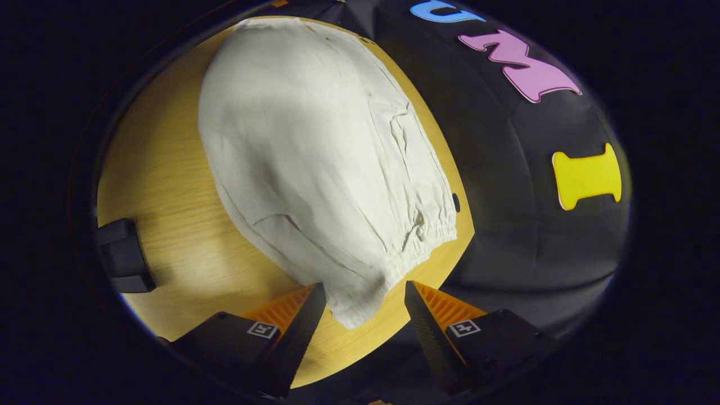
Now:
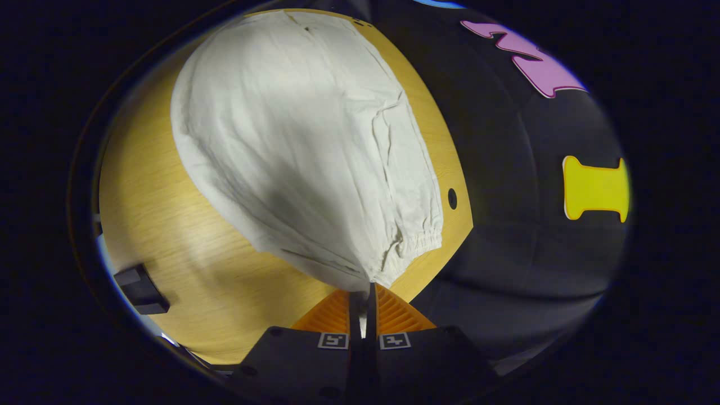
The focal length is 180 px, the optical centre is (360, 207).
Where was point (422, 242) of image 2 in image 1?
[440, 232]
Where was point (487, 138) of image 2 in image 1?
[482, 146]
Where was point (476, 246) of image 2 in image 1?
[480, 250]
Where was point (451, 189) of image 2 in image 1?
[454, 193]
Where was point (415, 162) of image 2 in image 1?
[426, 162]
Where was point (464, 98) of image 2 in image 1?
[460, 112]
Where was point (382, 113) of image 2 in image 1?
[396, 118]
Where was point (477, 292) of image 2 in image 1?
[487, 294]
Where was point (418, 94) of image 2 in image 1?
[420, 109]
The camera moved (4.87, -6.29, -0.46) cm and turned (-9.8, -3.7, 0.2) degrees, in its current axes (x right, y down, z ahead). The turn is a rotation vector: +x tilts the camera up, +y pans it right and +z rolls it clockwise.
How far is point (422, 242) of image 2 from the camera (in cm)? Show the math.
Match in image 1: (440, 232)
Lens distortion: too large to triangulate
Estimated depth: about 27.7 cm
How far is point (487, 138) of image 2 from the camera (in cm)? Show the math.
Match in image 1: (482, 146)
Lens distortion: too large to triangulate
Estimated depth: about 35.3 cm
